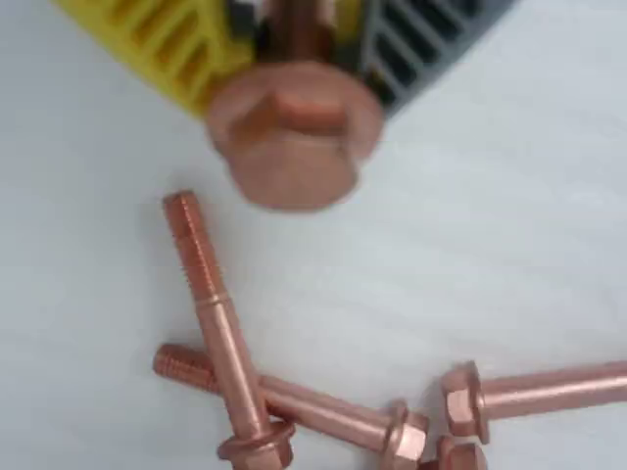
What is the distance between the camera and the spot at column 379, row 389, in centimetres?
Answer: 17.7 cm.
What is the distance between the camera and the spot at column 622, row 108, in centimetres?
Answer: 16.8 cm.
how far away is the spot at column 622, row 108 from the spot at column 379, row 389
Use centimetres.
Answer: 14.3 cm.
